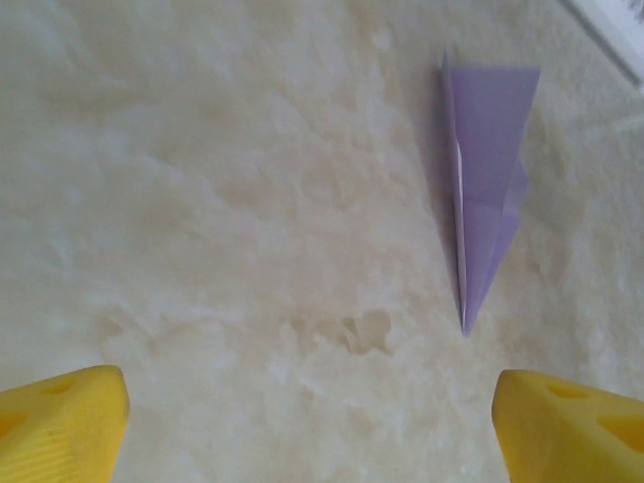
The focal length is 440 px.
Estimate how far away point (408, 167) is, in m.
0.312
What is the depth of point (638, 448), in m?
0.071
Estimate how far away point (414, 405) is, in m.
0.281
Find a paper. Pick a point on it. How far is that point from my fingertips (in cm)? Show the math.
Where the fingertips would meet: at (310, 390), depth ≈ 9.4 cm
Paper: at (488, 100), depth ≈ 32.3 cm
Forward = object depth - fingertip depth = 32.3 - 9.4 = 22.9 cm
Right of the fingertips ≈ 13.2 cm
Down from the fingertips ≈ -12.8 cm
Straight-line distance = √(forward² + right² + down²) = √(22.9² + 13.2² + (-12.8)²) = 29.4 cm
